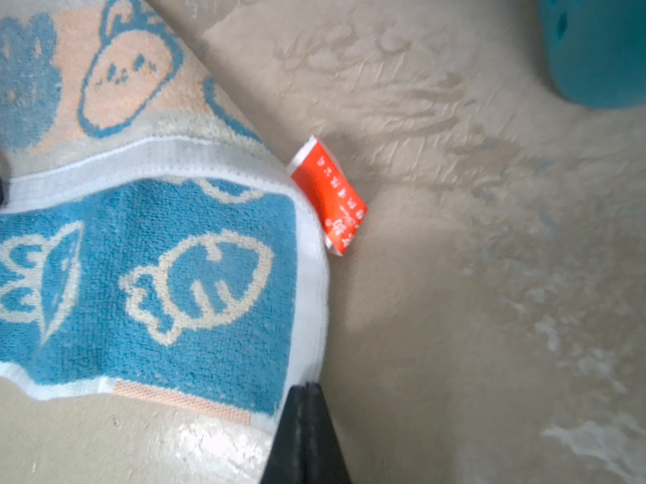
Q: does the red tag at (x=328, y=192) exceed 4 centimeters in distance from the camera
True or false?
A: true
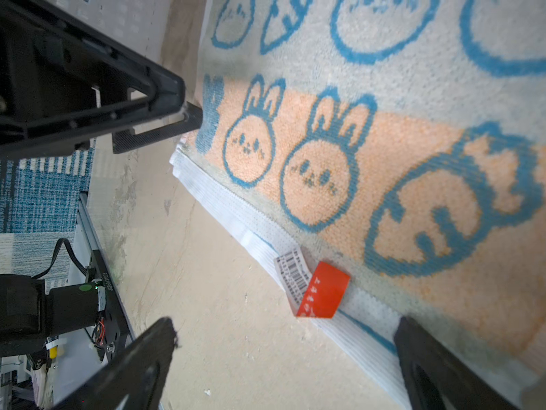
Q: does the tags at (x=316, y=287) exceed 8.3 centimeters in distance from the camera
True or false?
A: true
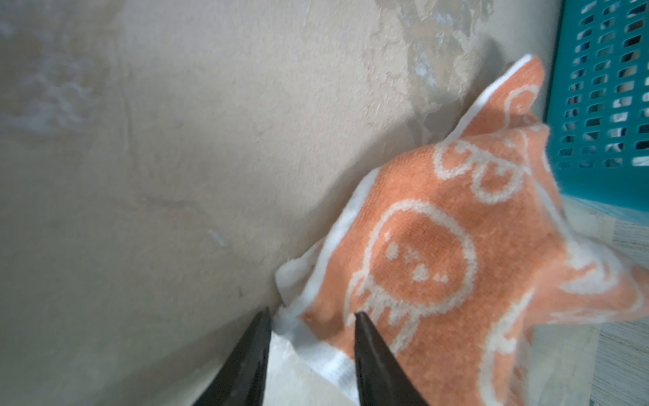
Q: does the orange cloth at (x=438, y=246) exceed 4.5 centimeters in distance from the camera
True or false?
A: true
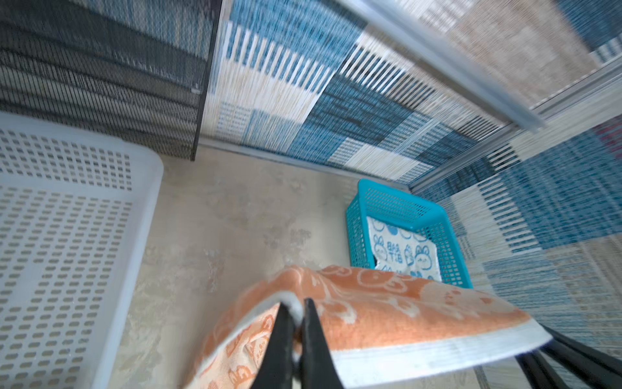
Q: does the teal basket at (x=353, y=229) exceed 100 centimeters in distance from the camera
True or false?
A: false
